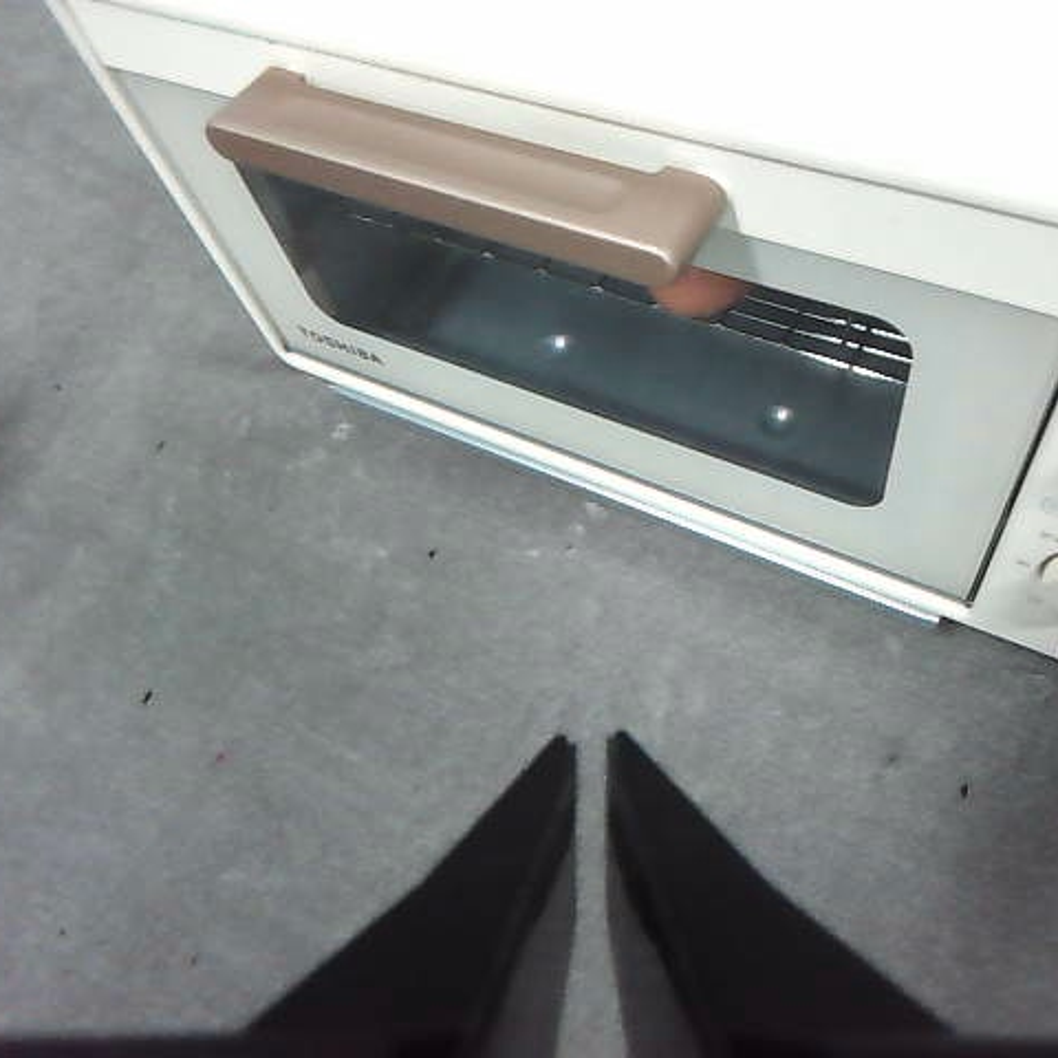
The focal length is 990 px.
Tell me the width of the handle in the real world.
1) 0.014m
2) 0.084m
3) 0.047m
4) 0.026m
4
